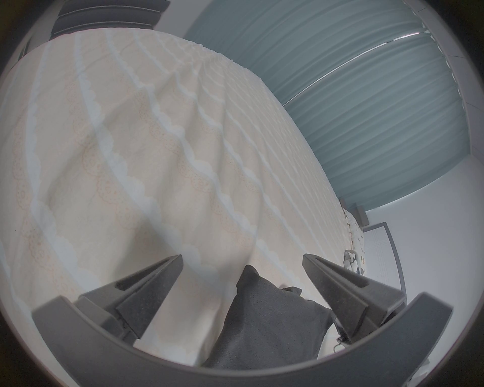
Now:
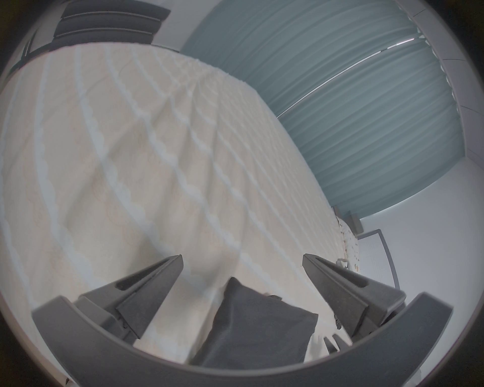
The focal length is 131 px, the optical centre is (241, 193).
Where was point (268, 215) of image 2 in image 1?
[282, 199]
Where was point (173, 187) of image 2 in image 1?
[179, 161]
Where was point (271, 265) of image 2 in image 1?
[287, 253]
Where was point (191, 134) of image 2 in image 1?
[199, 109]
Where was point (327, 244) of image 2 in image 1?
[336, 234]
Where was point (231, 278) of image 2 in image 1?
[247, 266]
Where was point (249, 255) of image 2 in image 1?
[265, 242]
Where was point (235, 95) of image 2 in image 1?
[240, 80]
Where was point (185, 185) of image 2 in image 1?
[193, 160]
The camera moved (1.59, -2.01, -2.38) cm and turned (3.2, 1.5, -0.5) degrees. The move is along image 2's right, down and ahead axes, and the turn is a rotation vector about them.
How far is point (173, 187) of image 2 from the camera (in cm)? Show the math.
Match in image 1: (179, 161)
Lens distortion: too large to triangulate
Depth ≈ 15.3 cm
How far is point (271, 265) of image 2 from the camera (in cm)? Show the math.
Match in image 1: (287, 253)
Lens distortion: too large to triangulate
Depth ≈ 22.8 cm
